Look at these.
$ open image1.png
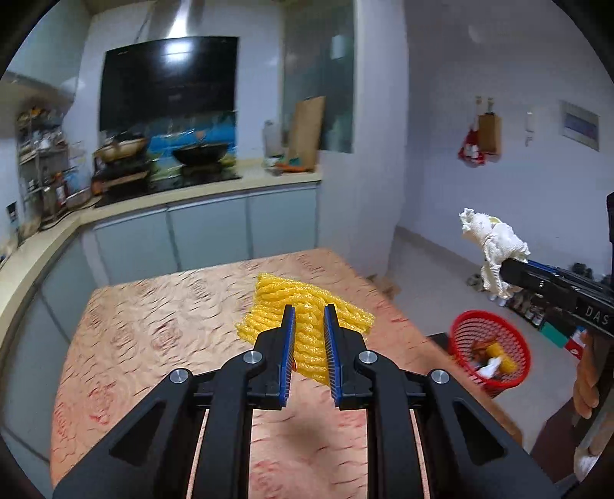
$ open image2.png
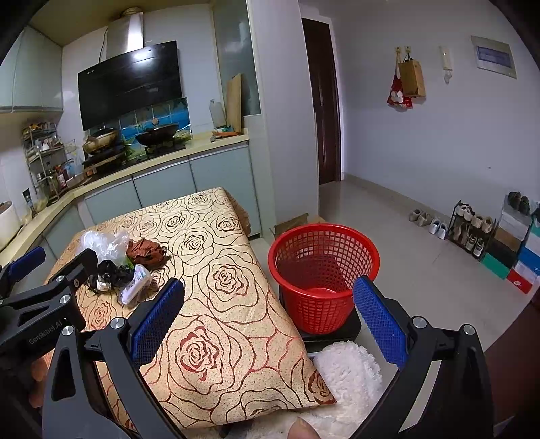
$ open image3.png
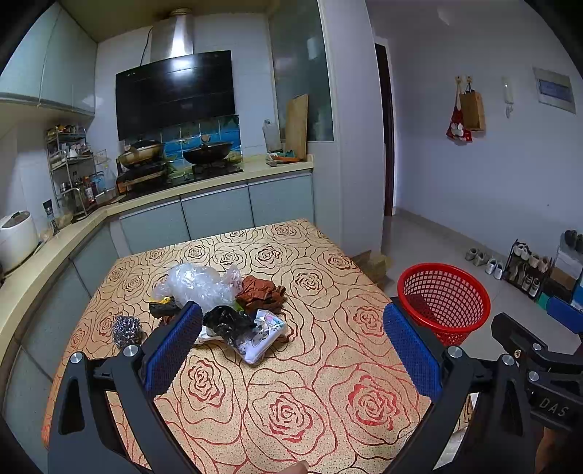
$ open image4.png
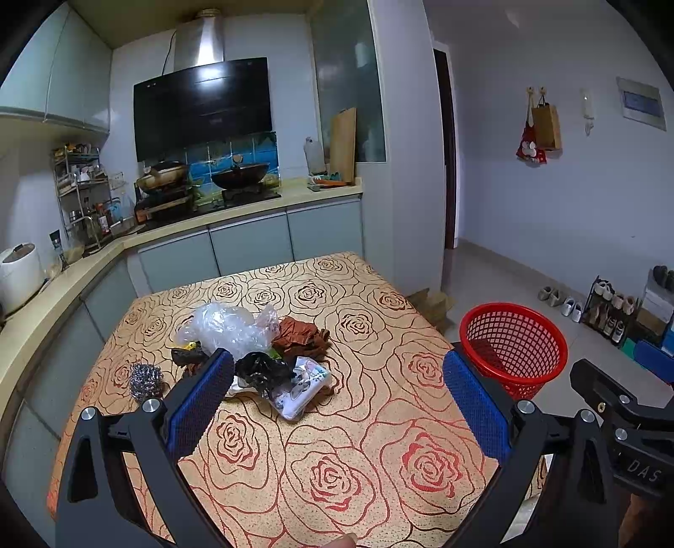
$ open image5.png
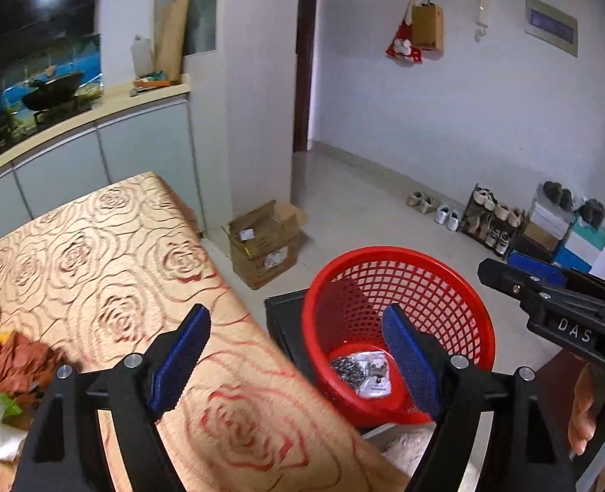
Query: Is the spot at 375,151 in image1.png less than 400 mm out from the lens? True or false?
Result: False.
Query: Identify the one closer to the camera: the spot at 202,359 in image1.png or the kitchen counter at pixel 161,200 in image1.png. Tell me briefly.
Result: Looks like the spot at 202,359 in image1.png.
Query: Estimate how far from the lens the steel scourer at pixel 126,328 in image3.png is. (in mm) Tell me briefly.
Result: It's about 277 mm away.
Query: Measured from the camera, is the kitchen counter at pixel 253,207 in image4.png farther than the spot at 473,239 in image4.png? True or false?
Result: False.
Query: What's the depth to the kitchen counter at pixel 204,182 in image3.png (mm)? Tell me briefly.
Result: That's 1052 mm.
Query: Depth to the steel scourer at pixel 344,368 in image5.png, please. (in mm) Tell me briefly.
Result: About 330 mm.
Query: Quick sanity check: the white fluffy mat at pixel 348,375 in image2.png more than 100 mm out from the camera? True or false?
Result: True.
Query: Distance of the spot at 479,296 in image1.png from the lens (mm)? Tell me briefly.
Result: I'd say 1471 mm.
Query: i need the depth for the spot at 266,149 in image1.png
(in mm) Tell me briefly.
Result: Its depth is about 1460 mm.
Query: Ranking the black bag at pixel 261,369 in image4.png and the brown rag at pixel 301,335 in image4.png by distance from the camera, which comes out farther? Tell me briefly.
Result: The brown rag sits farther back.
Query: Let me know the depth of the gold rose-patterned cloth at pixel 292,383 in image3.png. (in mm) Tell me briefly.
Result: The gold rose-patterned cloth at pixel 292,383 in image3.png sits about 240 mm away.
